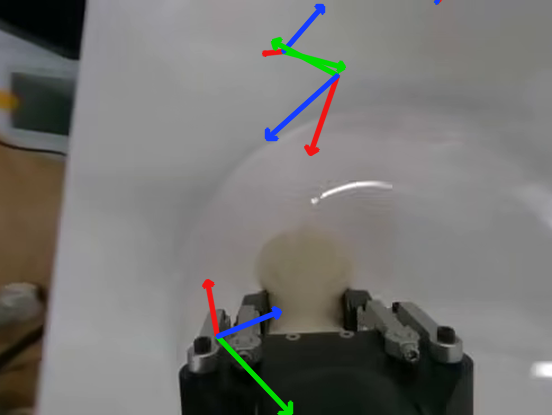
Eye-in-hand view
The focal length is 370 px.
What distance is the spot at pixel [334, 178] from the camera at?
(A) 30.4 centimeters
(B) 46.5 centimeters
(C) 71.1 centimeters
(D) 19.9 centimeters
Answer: A
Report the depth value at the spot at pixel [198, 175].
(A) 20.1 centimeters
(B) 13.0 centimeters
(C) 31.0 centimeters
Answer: C
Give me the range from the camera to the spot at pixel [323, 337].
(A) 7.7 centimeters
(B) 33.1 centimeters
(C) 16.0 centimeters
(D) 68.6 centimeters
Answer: C
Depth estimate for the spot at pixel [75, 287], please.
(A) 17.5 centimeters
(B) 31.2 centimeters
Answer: B
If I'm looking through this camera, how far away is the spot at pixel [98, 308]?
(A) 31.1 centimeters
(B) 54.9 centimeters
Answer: A
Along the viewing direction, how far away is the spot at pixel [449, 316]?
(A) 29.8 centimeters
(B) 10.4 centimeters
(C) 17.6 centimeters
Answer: A
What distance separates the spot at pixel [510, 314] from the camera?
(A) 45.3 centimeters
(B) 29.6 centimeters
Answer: B
